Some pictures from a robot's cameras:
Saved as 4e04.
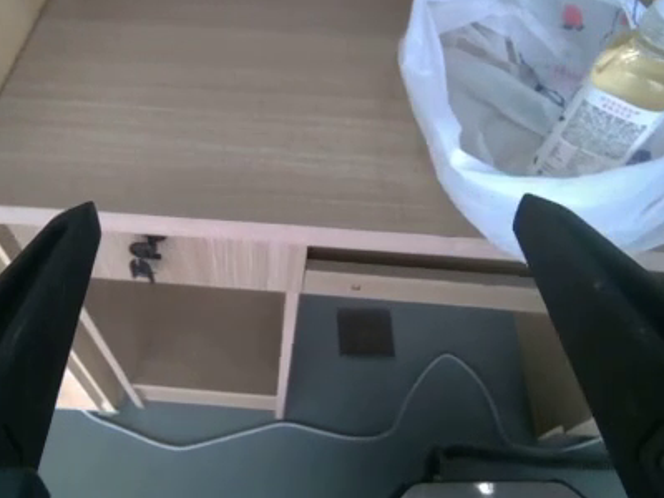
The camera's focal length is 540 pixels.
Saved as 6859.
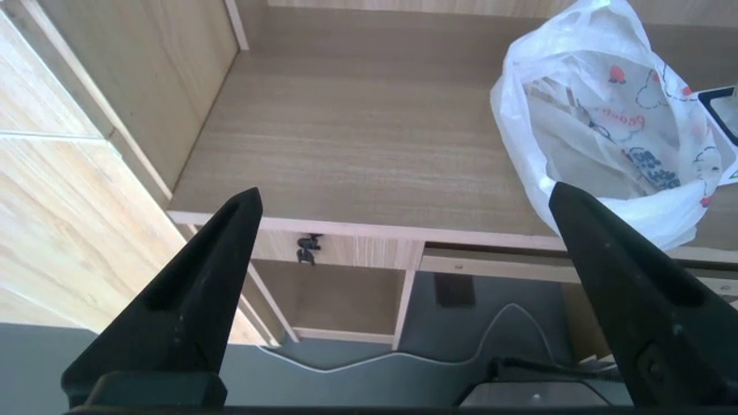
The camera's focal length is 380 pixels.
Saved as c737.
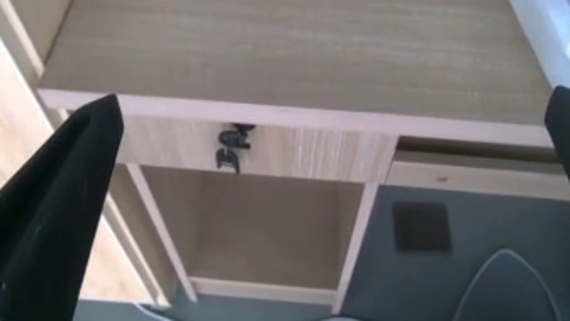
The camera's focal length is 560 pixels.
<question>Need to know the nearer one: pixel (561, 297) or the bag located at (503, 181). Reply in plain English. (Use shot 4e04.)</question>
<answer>Pixel (561, 297) is nearer the lens.</answer>
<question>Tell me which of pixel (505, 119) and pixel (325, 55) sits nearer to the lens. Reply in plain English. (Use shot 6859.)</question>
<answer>Pixel (505, 119) is closest.</answer>
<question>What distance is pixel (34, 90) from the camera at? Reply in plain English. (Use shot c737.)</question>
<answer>Its depth is about 458 millimetres.</answer>
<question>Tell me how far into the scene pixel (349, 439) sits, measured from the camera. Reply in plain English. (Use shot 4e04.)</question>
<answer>That's 1008 millimetres.</answer>
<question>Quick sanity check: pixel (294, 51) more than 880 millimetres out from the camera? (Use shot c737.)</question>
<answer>No</answer>
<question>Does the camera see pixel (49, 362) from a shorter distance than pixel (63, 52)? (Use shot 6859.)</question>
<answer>No</answer>
